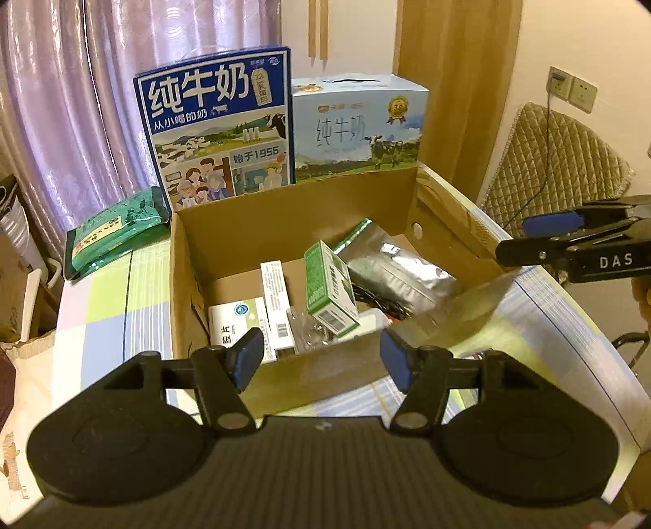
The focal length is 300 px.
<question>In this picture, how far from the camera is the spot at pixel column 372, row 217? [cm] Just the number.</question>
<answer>44.1</answer>
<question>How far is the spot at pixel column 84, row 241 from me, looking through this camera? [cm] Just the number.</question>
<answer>39.9</answer>
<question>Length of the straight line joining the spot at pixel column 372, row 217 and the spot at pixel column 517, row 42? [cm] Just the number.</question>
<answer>86.9</answer>
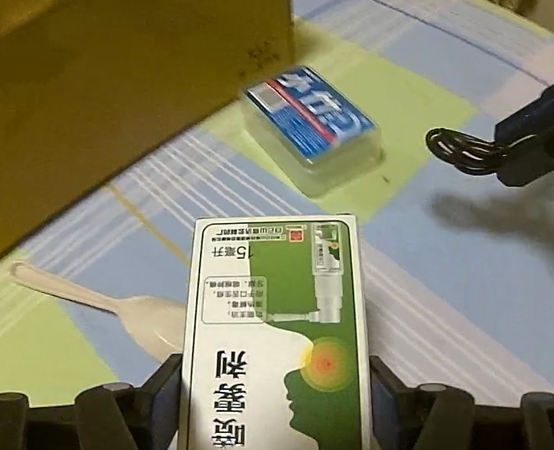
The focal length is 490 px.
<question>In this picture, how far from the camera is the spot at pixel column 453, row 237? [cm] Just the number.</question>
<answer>27.0</answer>
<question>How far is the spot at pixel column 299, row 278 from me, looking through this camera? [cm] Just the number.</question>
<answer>13.7</answer>
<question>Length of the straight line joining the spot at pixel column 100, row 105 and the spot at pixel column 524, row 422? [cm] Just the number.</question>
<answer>26.2</answer>
